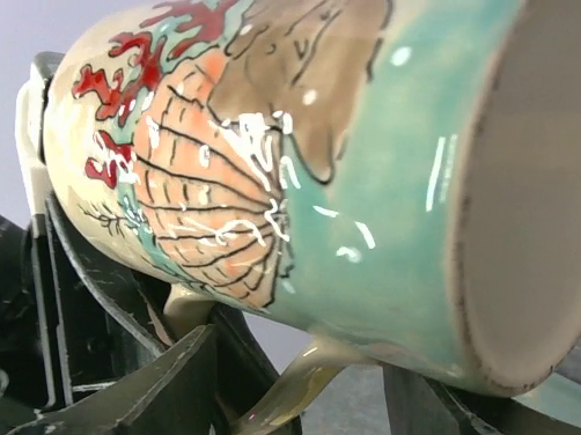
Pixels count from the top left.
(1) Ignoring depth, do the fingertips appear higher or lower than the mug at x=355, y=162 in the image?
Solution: Lower.
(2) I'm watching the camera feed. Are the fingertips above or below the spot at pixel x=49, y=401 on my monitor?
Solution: Above.
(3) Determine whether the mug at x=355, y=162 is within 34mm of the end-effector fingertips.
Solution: No.
